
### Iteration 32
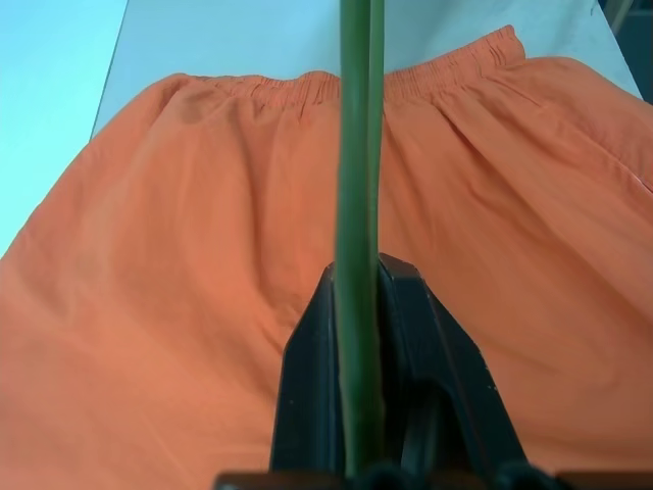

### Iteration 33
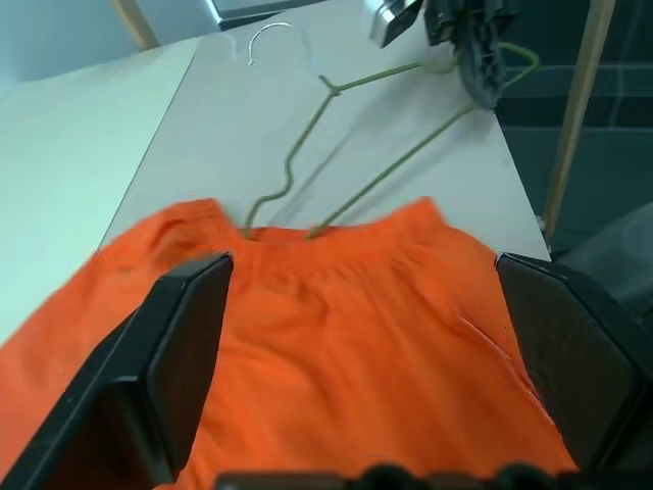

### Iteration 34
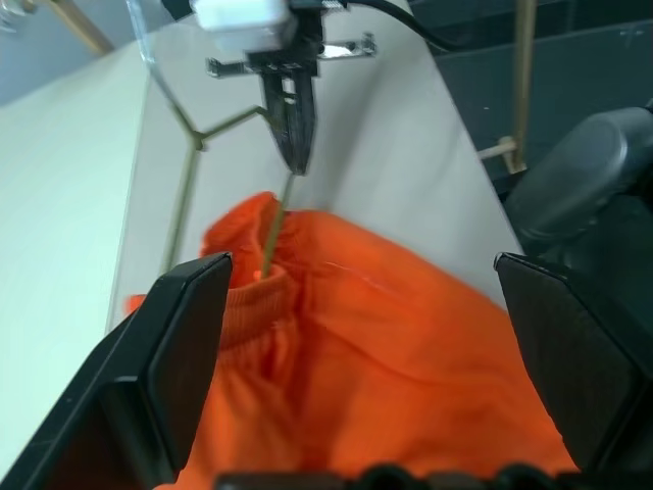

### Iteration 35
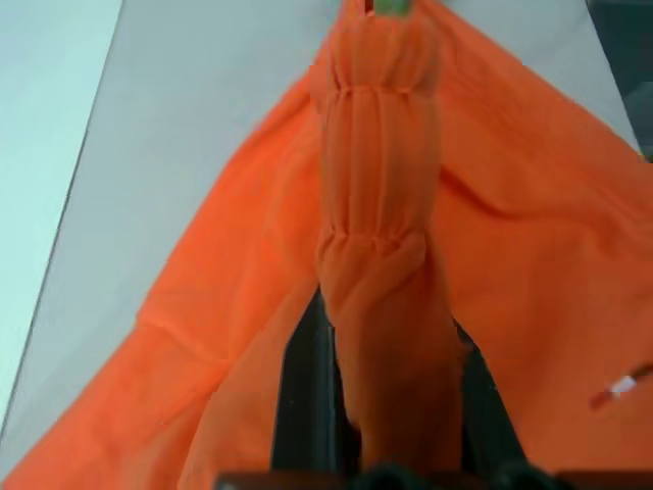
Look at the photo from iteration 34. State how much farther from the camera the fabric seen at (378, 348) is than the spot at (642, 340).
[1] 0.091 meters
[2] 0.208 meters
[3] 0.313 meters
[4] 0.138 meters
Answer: [2]
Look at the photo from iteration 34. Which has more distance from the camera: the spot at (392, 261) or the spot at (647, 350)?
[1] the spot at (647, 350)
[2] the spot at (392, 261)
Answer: [2]
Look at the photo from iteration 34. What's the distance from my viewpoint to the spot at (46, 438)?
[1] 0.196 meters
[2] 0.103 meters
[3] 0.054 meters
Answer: [3]
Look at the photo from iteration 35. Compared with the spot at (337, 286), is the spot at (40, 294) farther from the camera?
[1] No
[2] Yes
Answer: [2]
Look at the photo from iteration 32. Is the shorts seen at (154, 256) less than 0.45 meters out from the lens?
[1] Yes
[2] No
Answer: [1]
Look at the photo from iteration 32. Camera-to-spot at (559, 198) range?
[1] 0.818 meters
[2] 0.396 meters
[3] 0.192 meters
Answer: [3]
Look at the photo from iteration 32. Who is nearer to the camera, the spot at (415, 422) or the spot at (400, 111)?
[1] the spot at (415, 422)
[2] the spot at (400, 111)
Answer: [1]
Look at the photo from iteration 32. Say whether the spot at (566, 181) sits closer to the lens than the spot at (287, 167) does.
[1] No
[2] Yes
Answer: [2]
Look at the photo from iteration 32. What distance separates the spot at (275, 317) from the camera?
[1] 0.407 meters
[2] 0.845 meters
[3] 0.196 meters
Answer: [3]
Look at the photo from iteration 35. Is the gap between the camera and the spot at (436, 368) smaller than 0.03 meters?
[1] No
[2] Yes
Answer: [1]
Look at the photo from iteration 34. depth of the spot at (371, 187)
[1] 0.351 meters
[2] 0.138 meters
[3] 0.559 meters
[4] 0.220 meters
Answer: [1]
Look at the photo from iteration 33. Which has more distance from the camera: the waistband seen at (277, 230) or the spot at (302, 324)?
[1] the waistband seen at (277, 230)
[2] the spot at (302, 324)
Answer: [1]
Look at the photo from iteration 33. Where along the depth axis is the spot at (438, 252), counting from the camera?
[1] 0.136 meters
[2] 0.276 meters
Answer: [2]
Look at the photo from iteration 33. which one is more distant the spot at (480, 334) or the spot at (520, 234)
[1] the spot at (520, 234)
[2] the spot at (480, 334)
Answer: [1]
